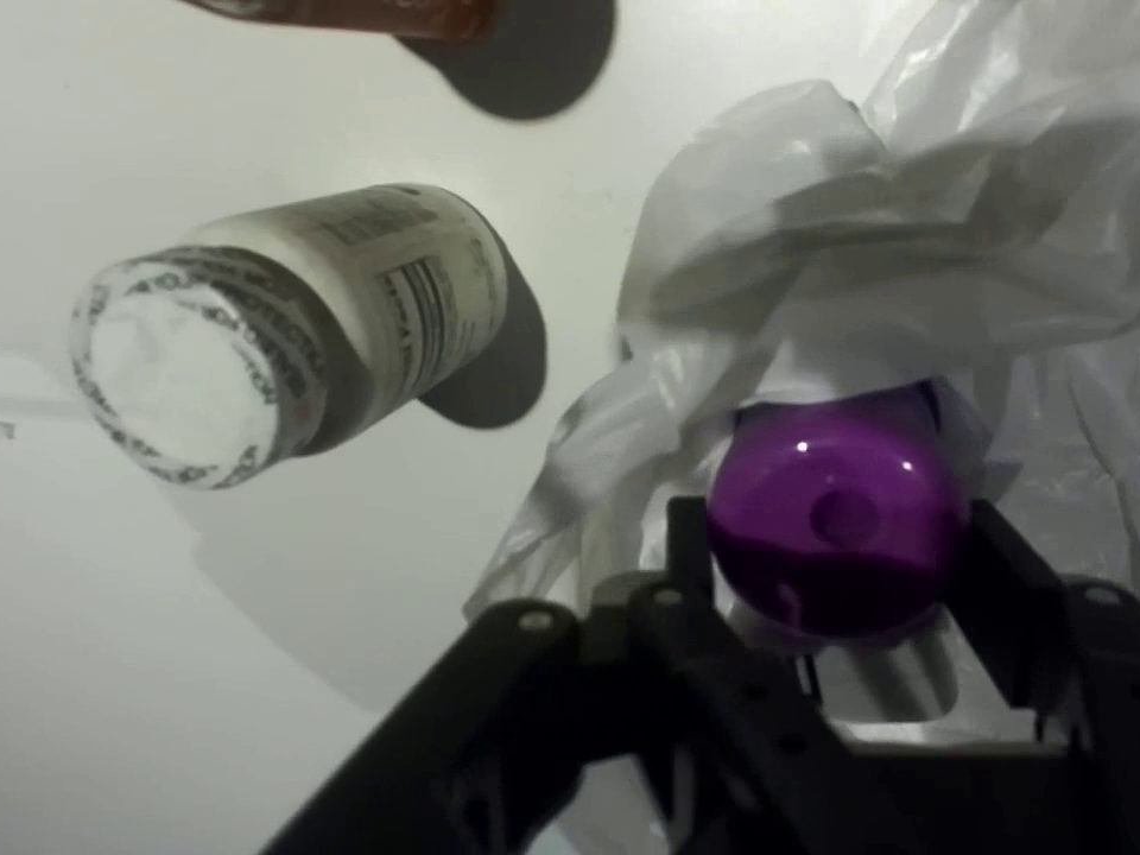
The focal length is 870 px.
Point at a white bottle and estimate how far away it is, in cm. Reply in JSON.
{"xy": [305, 333], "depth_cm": 14.4}
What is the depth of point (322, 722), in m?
0.294
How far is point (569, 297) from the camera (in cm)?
21.0
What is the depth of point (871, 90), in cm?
17.6
